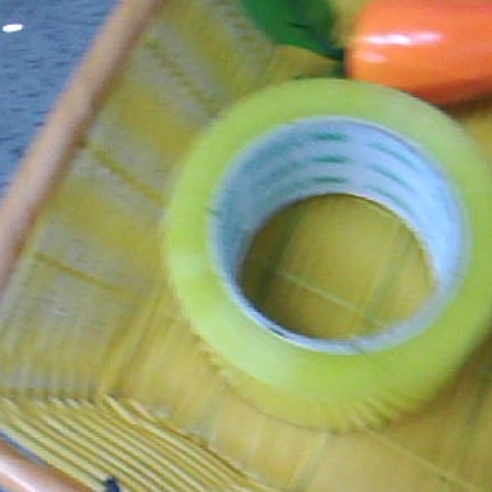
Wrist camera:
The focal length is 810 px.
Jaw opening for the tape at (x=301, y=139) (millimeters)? 109 millimeters or so.
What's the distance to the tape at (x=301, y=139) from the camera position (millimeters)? 281 millimeters or so.
